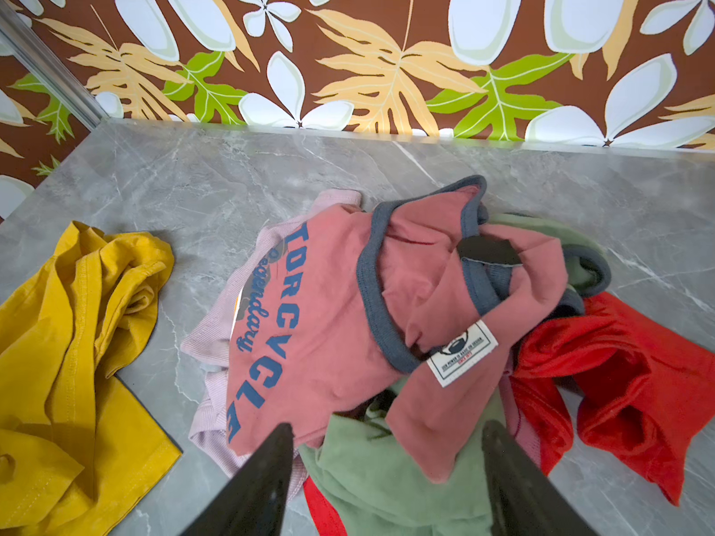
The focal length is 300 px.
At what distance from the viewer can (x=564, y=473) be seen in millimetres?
239

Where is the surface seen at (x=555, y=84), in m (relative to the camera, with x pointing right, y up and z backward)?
(0.264, 0.229, -0.375)

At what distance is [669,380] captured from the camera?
8.51 inches

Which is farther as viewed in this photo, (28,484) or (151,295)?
(151,295)

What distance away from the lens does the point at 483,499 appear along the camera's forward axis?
18.8 centimetres

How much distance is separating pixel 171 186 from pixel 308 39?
0.308m

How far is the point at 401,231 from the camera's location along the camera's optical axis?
0.809 feet

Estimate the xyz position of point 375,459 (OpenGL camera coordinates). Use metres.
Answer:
(0.012, -0.112, -0.187)

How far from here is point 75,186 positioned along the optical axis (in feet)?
1.869

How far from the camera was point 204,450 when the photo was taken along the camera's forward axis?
306 mm

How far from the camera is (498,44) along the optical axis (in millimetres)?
364

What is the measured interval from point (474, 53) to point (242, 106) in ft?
1.353

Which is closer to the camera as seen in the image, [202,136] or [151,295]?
[151,295]

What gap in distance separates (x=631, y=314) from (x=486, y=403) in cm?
20.2

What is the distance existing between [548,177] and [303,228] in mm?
337

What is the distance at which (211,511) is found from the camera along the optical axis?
0.213ft

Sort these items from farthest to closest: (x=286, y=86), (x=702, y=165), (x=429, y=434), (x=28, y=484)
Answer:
(x=286, y=86) → (x=702, y=165) → (x=28, y=484) → (x=429, y=434)

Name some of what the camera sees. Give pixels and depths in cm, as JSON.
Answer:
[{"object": "red cloth", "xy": [629, 371], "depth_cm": 16.9}, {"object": "salmon shirt", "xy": [328, 334], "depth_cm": 23.1}, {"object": "olive green cloth", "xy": [375, 483], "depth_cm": 18.8}]
